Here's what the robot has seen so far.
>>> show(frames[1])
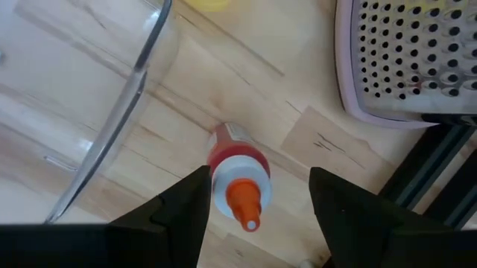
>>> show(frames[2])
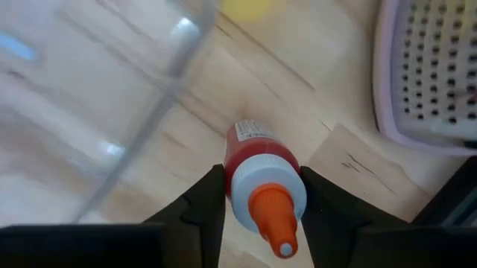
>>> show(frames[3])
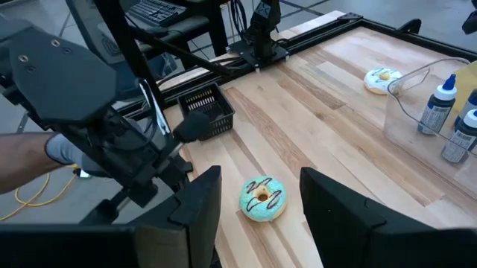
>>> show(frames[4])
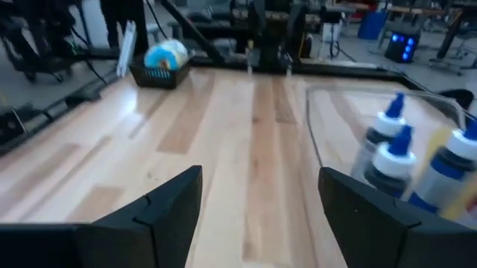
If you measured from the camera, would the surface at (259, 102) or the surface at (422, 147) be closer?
Should be the surface at (422, 147).
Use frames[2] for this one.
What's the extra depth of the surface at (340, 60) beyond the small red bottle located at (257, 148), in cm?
By about 9 cm.
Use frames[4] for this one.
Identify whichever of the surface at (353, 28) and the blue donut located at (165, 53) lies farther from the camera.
The more distant is the surface at (353, 28).
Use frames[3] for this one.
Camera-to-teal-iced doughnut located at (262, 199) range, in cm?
42 cm or so.
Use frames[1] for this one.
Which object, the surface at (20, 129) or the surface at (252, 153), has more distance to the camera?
My answer is the surface at (20, 129).
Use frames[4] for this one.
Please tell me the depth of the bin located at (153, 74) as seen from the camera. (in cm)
About 51 cm.
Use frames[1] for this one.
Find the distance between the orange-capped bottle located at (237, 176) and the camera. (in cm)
11 cm.
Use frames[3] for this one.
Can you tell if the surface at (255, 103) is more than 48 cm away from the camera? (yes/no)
Yes.
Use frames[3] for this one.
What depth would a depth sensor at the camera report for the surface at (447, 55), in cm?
Close to 63 cm.
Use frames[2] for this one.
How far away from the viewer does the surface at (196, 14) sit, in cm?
The camera is 18 cm from the surface at (196, 14).
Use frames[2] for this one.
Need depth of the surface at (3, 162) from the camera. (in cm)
It's roughly 19 cm from the lens.
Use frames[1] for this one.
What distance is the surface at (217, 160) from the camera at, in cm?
12 cm from the camera.
